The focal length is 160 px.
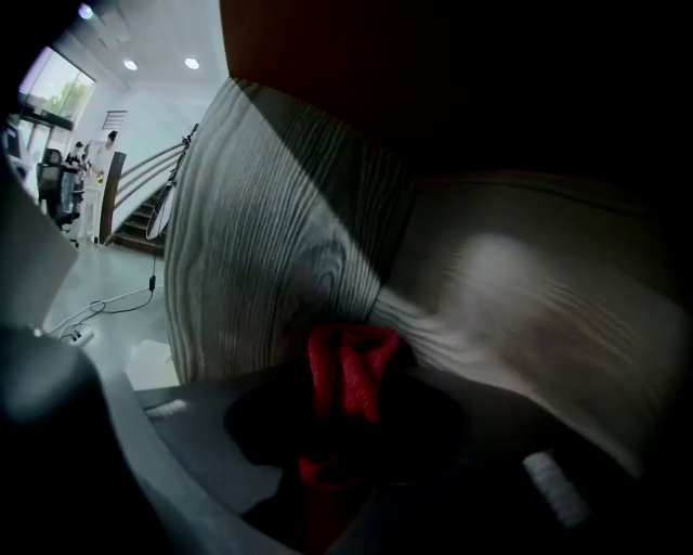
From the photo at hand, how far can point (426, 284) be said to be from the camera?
87 mm

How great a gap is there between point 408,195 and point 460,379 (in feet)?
0.38

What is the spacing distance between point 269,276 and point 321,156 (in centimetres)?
7.0

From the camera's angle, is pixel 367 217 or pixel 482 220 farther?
pixel 367 217

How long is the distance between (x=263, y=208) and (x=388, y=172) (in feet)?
0.25

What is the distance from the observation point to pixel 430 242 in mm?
89

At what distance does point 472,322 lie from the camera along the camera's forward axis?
2.40 inches

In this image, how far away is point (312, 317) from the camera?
0.10 m

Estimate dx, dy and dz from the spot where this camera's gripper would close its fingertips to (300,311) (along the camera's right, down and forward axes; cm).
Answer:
(-2.2, -3.1, -0.6)

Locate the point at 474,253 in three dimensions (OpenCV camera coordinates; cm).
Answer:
(6.1, -1.1, 6.6)

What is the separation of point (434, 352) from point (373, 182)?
101 mm

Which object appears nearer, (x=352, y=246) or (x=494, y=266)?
(x=494, y=266)

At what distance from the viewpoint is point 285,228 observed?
80 millimetres

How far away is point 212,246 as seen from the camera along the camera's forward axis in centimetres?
6.8

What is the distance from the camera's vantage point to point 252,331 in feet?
0.30

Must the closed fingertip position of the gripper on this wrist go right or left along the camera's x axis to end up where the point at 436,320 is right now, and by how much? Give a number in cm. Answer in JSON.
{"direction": "right", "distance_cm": 5.4}

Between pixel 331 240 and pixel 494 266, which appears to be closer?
pixel 494 266

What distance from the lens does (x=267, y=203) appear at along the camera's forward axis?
2.84 inches

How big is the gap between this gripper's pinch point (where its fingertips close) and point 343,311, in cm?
3.0

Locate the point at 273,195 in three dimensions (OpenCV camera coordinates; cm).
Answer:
(-3.6, -4.0, 7.2)

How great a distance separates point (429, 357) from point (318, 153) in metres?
0.12

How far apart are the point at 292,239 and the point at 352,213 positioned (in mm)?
37

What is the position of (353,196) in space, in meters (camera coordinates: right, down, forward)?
(0.004, -0.046, 0.089)

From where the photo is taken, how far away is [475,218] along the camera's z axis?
0.07 metres
